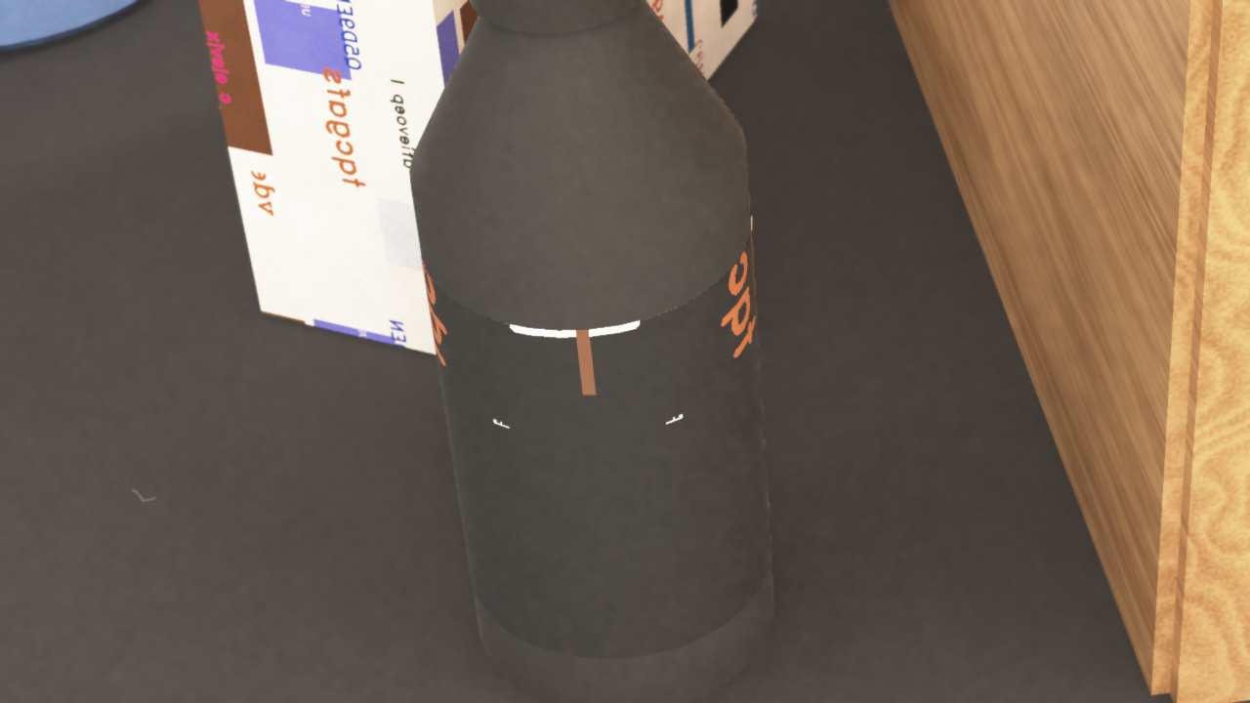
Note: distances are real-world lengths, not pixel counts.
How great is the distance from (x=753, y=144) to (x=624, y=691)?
0.194m

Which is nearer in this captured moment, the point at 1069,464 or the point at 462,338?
the point at 462,338

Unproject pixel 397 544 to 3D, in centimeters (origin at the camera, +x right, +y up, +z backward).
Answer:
(-4.7, -4.0, -55.5)

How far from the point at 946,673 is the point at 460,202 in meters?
0.138

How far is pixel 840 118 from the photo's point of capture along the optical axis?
0.667 meters

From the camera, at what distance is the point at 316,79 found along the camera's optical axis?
0.569m

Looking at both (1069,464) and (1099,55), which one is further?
(1069,464)

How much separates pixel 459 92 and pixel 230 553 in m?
0.145

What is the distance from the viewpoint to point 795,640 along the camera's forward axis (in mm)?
524

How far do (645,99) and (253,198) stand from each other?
0.577ft

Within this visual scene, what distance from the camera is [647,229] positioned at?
44.7 centimetres

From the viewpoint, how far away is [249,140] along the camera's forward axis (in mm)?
588

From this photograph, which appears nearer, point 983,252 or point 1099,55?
point 1099,55

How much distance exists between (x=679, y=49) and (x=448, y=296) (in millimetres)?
58

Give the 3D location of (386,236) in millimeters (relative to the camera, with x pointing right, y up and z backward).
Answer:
(-52, 25, -588)

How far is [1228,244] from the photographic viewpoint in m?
0.437

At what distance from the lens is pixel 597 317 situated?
454 mm

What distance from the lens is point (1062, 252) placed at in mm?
531

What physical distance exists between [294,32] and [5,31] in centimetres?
18.2

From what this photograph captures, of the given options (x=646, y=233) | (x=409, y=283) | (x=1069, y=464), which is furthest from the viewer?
(x=409, y=283)

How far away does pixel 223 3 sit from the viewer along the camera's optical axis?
0.567 meters

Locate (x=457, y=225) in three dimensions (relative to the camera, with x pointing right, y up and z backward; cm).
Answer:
(-2.8, 2.1, -45.3)

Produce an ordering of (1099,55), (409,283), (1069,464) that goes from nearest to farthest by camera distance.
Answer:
1. (1099,55)
2. (1069,464)
3. (409,283)
